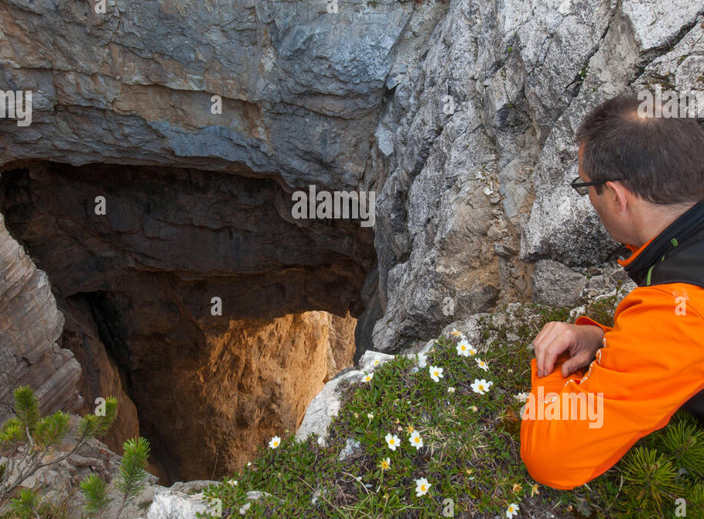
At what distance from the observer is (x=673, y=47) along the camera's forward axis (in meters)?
3.63

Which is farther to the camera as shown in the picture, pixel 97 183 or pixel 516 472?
pixel 97 183

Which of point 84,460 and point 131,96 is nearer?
point 84,460

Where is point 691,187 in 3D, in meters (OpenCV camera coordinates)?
(1.37, -0.30, 2.21)

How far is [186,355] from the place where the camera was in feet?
50.9

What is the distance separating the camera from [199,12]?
8.23m

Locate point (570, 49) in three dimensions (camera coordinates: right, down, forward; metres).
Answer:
(1.75, -1.69, 4.28)

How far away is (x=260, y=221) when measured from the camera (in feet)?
43.6

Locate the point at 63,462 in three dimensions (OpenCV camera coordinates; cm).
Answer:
(-309, 217, 567)

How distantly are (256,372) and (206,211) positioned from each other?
235 inches

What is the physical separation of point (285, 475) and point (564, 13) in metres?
4.20

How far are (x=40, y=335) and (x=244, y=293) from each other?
8368 mm

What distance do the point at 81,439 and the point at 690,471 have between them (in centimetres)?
309

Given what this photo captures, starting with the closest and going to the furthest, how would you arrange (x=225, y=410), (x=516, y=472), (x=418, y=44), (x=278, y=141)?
(x=516, y=472) → (x=418, y=44) → (x=278, y=141) → (x=225, y=410)

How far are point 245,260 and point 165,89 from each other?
18.3ft

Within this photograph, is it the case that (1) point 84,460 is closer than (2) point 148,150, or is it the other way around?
(1) point 84,460

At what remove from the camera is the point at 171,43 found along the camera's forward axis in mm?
8591

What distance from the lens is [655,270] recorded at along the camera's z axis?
7.00 feet

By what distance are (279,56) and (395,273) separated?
4.08m

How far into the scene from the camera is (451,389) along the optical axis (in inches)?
115

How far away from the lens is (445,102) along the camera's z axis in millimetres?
6158

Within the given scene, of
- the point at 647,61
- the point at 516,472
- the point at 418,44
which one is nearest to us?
the point at 516,472

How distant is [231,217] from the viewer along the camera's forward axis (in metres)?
13.2
